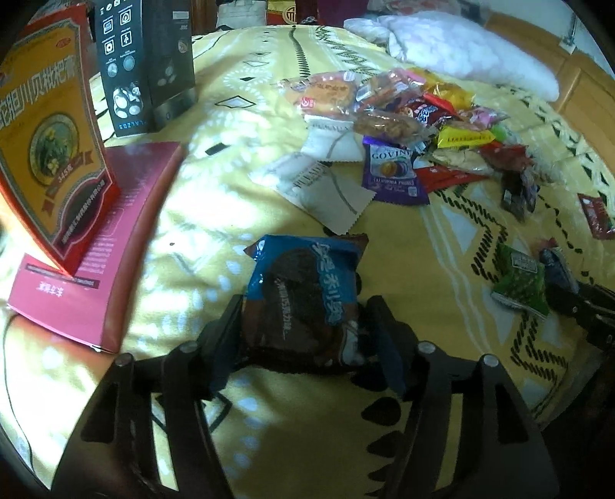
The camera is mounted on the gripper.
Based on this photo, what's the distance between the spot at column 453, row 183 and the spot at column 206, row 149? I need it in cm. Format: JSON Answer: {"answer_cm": 22.2}
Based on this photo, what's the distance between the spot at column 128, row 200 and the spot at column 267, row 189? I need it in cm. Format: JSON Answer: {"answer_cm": 10.0}
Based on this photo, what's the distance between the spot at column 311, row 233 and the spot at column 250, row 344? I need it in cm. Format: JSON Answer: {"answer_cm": 7.5}
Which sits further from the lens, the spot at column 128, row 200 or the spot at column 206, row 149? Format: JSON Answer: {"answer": "spot at column 206, row 149"}
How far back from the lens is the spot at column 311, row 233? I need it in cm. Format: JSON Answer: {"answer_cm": 13.9}
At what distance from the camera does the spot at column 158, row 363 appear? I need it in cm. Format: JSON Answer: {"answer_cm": 6.7}
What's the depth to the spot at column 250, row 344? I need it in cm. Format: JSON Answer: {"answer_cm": 8.7}
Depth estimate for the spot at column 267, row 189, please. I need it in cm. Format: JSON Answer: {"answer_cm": 15.6}
